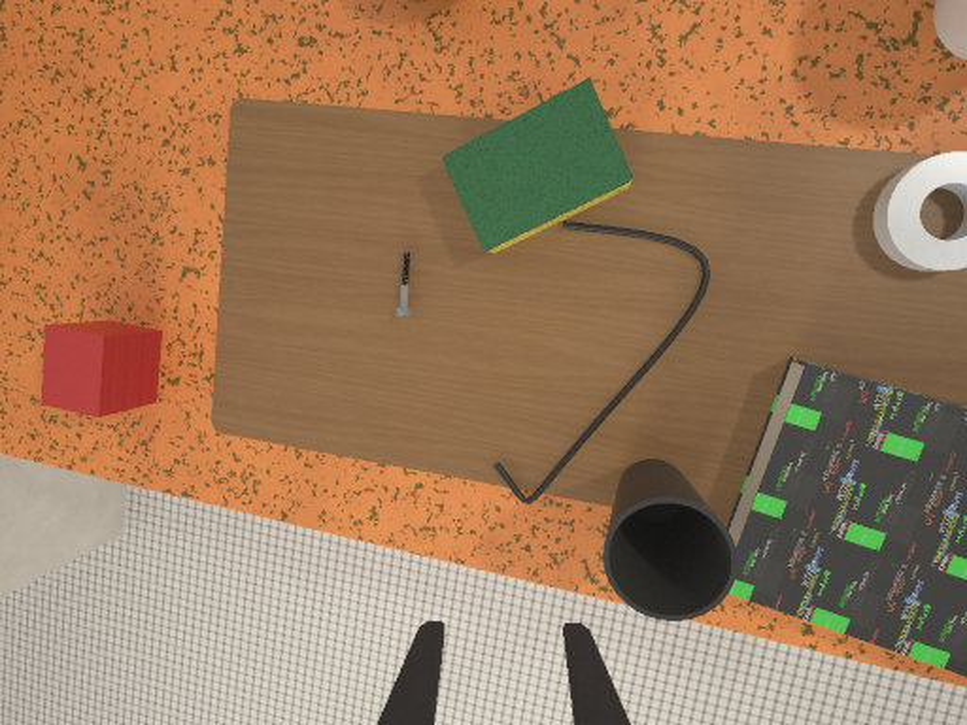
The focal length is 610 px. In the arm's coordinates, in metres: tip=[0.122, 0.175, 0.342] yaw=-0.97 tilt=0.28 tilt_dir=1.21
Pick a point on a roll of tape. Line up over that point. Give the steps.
Roll of tape: at (905, 214)
Going straight down, the gripper lands at: (574, 387)
Error right in the image ~ 0.188 m
Error up in the image ~ 0.109 m
Image right, in the arm's axes = (cos(yaw), sin(yaw)) = (cos(-0.97), sin(-0.97)) = (0.565, -0.825)
Image up, in the arm's axes = (-sin(yaw), cos(yaw)) = (0.825, 0.565)
Move = error right * image right + error up * image up = 0.188 * (0.565, -0.825) + 0.109 * (0.825, 0.565) = (0.196, -0.094) m
Target = tip + move = (0.122, 0.175) + (0.196, -0.094) = (0.318, 0.081) m
Length of the move = sqrt(0.196**2 + (-0.094)**2) = 0.217 m
Lined up already (within 0.02 m)? 0.217 >= 0.02, so no
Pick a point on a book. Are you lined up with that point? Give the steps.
Book: at (860, 514)
Going straight down, the gripper lands at: (574, 387)
Error right in the image ~ 0.170 m
Error up in the image ~ -0.065 m
Image right, in the arm's axes = (cos(yaw), sin(yaw)) = (cos(-0.97), sin(-0.97)) = (0.565, -0.825)
Image up, in the arm's axes = (-sin(yaw), cos(yaw)) = (0.825, 0.565)
Move = error right * image right + error up * image up = 0.170 * (0.565, -0.825) + (-0.065) * (0.825, 0.565) = (0.042, -0.177) m
Target = tip + move = (0.122, 0.175) + (0.042, -0.177) = (0.164, -0.002) m
Length of the move = sqrt(0.042**2 + (-0.177)**2) = 0.182 m
Lined up (within 0.02 m)? 0.182 >= 0.02, so no
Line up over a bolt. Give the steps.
Bolt: at (405, 287)
Going straight down, the gripper lands at: (574, 387)
Error right in the image ~ -0.117 m
Error up in the image ~ 0.068 m
Image right, in the arm's axes = (cos(yaw), sin(yaw)) = (cos(-0.97), sin(-0.97)) = (0.565, -0.825)
Image up, in the arm's axes = (-sin(yaw), cos(yaw)) = (0.825, 0.565)
Move = error right * image right + error up * image up = -0.117 * (0.565, -0.825) + 0.068 * (0.825, 0.565) = (-0.010, 0.135) m
Target = tip + move = (0.122, 0.175) + (-0.010, 0.135) = (0.112, 0.310) m
Length of the move = sqrt((-0.010)**2 + 0.135**2) = 0.135 m
Lined up already (within 0.02 m)? 0.135 >= 0.02, so no
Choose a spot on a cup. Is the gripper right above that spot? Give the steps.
Cup: at (667, 546)
Going straight down, the gripper lands at: (574, 387)
Error right in the image ~ 0.061 m
Error up in the image ~ -0.093 m
Image right, in the arm's axes = (cos(yaw), sin(yaw)) = (cos(-0.97), sin(-0.97)) = (0.565, -0.825)
Image up, in the arm's axes = (-sin(yaw), cos(yaw)) = (0.825, 0.565)
Move = error right * image right + error up * image up = 0.061 * (0.565, -0.825) + (-0.093) * (0.825, 0.565) = (-0.042, -0.103) m
Target = tip + move = (0.122, 0.175) + (-0.042, -0.103) = (0.080, 0.072) m
Length of the move = sqrt((-0.042)**2 + (-0.103)**2) = 0.111 m
Lined up (within 0.02 m)? 0.111 >= 0.02, so no
